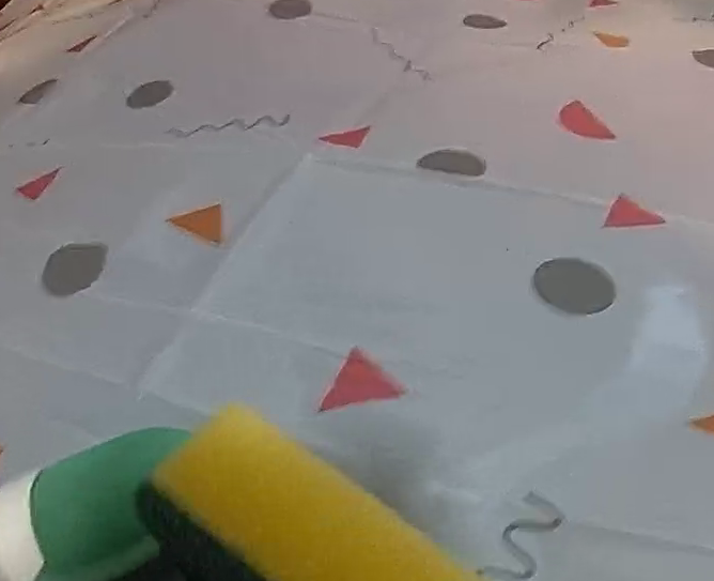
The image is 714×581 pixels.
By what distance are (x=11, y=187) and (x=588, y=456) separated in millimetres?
324

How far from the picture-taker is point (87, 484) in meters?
0.14

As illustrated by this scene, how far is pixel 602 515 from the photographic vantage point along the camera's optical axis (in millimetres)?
166

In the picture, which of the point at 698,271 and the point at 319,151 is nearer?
the point at 698,271

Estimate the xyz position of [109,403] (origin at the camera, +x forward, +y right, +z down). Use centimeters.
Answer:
(21.0, -8.4, 3.3)

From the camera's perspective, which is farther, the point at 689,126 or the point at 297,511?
the point at 689,126

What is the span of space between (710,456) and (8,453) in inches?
9.07

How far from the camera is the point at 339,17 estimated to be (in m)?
0.44

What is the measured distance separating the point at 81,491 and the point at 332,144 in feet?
0.71

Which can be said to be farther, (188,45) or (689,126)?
(188,45)

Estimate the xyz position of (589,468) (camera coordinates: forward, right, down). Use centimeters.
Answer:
(17.7, 6.7, 5.0)

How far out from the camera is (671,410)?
188mm

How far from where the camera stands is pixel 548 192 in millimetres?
274

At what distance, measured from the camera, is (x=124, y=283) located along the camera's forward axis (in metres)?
0.25

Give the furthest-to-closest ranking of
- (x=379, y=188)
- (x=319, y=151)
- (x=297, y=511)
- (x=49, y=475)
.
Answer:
(x=319, y=151) → (x=379, y=188) → (x=49, y=475) → (x=297, y=511)

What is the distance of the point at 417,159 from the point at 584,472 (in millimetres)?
173

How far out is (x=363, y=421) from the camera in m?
0.20

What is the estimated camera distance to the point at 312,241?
0.26 metres

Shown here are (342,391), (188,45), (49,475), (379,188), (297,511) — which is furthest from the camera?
(188,45)

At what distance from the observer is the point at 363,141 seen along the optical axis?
319mm

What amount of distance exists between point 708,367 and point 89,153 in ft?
1.06

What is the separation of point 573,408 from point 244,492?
0.12 m

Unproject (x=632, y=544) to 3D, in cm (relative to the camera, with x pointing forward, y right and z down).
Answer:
(15.8, 7.5, 6.7)
